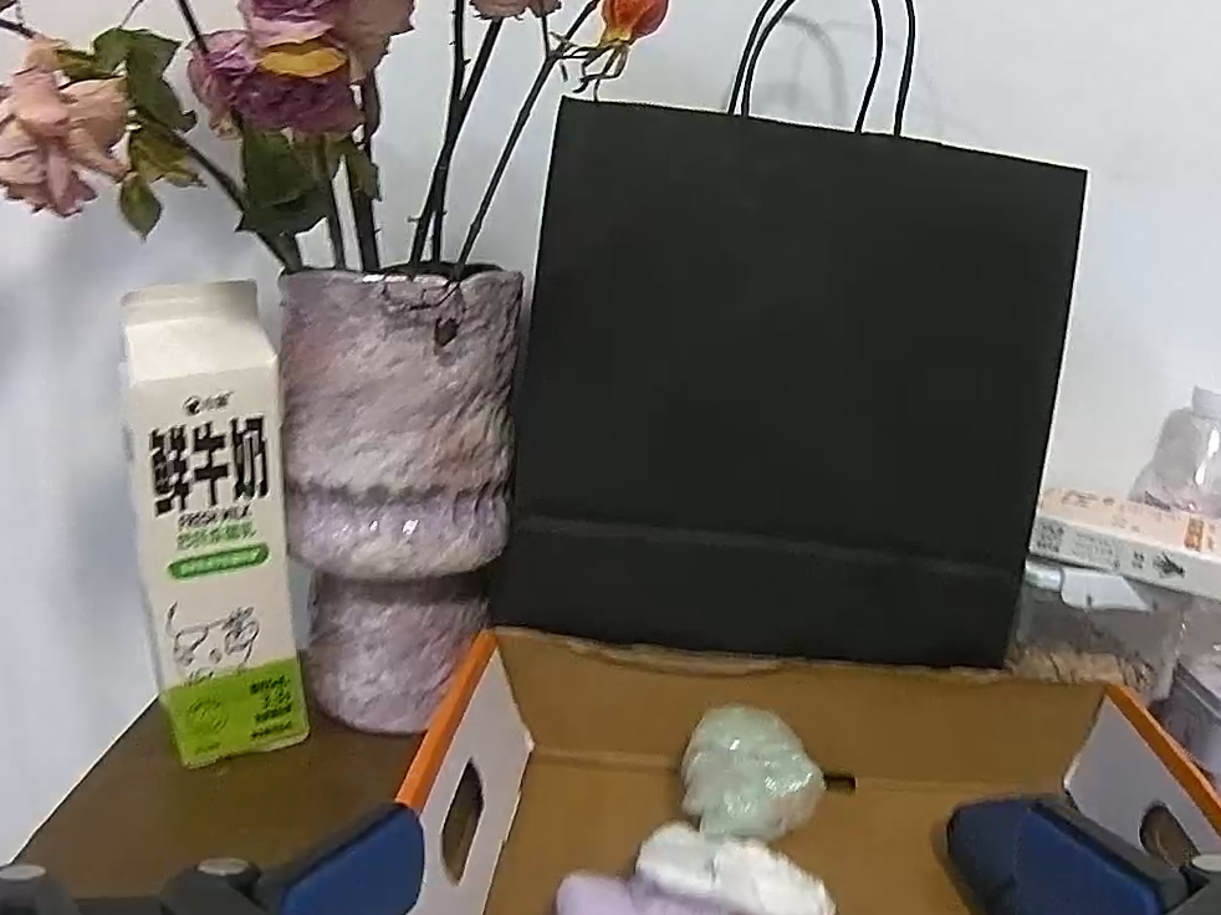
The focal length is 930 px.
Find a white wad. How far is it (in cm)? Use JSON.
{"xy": [739, 875], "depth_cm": 31.0}
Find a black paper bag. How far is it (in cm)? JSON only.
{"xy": [788, 400], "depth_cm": 42.2}
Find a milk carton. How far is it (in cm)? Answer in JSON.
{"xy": [210, 537], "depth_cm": 38.4}
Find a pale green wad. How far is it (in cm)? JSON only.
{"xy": [751, 776], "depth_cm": 39.0}
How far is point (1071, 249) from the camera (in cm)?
38.9
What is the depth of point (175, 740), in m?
0.402
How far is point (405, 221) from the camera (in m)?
0.485
